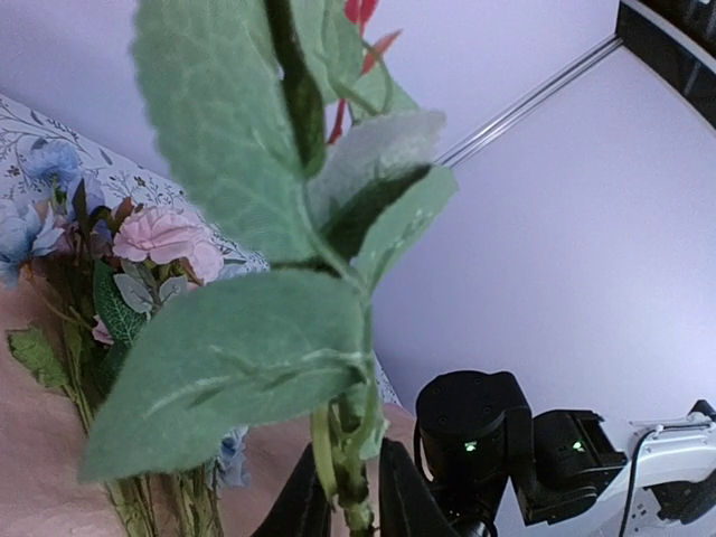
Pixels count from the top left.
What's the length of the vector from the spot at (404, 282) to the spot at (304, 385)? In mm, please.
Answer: 768
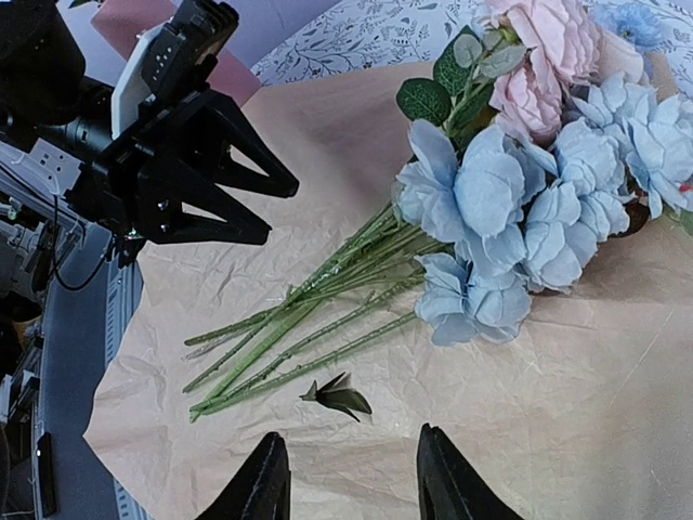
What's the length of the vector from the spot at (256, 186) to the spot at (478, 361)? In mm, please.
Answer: 182
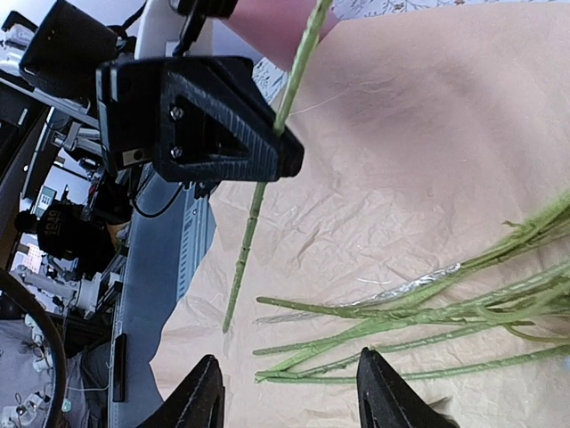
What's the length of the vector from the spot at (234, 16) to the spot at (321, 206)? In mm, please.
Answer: 277
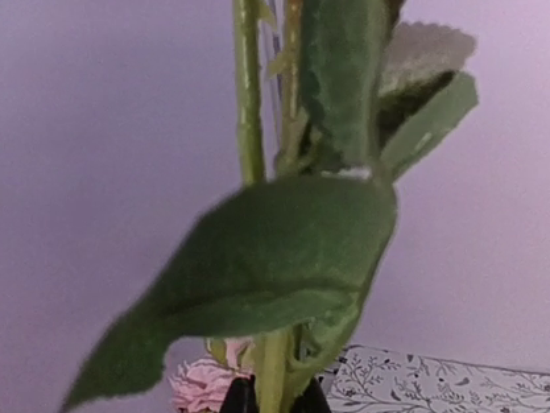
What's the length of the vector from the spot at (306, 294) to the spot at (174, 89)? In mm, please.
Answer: 369
